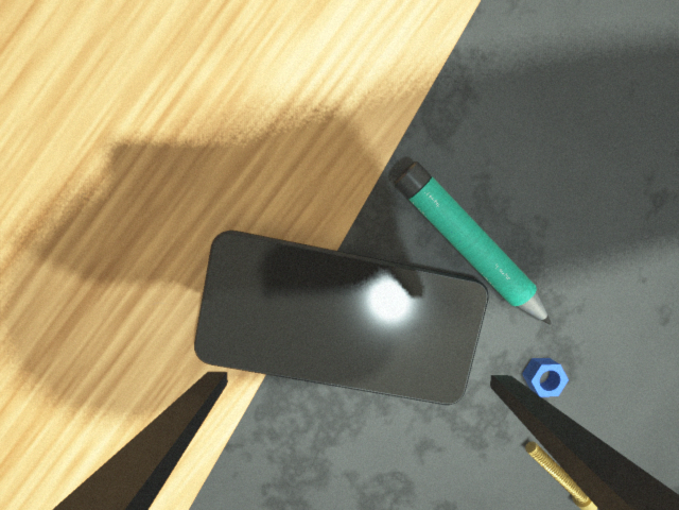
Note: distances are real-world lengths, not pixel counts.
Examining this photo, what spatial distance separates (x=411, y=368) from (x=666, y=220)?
17.4 cm

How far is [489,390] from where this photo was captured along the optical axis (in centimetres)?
22.5

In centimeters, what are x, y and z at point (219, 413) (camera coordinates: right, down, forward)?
(-7.0, 9.2, 21.8)

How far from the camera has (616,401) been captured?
231mm

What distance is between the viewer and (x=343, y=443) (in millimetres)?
224

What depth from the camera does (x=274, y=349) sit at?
20.6 centimetres

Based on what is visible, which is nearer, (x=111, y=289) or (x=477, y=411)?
(x=111, y=289)

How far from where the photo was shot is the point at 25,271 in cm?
20.3

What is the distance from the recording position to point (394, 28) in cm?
20.0

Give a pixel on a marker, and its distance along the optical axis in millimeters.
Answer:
(470, 239), 197 millimeters

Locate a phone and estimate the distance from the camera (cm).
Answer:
[338, 319], 20.7 cm

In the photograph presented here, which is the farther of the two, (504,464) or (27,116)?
(504,464)

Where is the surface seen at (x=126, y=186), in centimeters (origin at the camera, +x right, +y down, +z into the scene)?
(-11.4, -3.7, 20.1)

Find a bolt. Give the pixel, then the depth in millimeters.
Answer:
(559, 476), 224 millimeters

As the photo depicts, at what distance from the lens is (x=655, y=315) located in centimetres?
22.6

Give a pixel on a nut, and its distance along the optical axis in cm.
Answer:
(551, 381), 22.3 cm

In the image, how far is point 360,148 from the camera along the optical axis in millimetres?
206

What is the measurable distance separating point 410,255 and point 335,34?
0.125 m

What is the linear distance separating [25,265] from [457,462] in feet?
0.894

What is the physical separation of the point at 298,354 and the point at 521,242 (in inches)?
5.61
